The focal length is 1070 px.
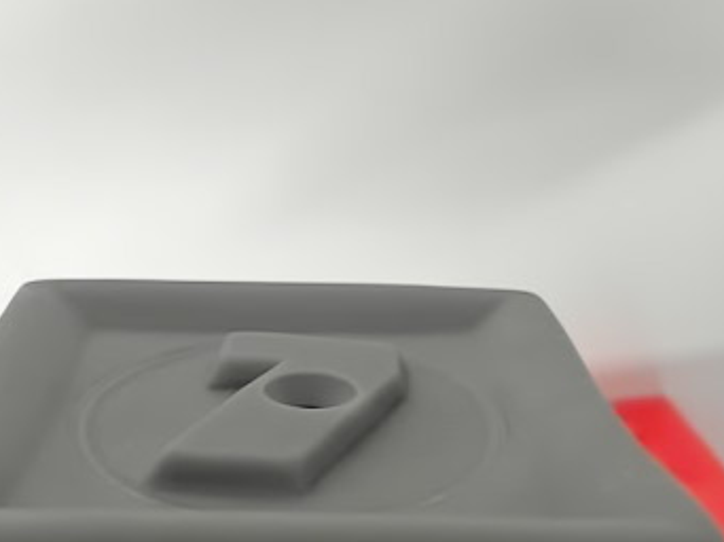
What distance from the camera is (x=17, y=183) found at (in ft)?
0.891

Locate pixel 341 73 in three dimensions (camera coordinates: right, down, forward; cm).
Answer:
(-0.5, -4.9, 26.7)

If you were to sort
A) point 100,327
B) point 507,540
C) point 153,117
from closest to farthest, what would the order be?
point 507,540, point 100,327, point 153,117

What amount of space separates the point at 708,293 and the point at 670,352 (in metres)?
0.018

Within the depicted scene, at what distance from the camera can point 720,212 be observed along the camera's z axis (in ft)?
0.917

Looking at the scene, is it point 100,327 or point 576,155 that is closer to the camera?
point 100,327

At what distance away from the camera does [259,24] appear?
264 mm

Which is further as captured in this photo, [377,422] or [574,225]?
[574,225]

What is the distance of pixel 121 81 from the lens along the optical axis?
0.873 feet

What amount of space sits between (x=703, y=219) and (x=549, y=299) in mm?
43

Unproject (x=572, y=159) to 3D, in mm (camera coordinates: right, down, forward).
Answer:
(53, -28, 275)

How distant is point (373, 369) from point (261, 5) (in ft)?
0.612

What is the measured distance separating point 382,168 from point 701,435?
114 millimetres

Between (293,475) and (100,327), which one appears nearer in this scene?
(293,475)

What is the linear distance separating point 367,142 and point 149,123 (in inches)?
2.17

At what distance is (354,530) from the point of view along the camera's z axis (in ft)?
0.233

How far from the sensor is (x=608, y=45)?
268 mm

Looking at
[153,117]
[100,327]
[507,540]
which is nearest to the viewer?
[507,540]

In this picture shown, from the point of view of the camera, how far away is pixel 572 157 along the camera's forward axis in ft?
0.901

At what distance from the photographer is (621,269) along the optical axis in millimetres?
283

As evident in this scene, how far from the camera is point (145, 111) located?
26.8cm

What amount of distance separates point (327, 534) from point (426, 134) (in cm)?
20.9

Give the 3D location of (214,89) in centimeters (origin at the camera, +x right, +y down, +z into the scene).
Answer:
(-3.7, -4.5, 26.7)
